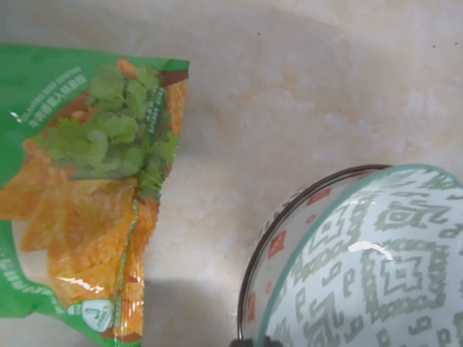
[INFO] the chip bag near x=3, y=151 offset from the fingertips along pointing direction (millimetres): 31
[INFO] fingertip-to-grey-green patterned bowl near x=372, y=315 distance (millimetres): 94
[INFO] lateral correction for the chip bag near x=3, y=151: left
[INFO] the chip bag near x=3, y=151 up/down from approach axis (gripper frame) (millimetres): up by 52
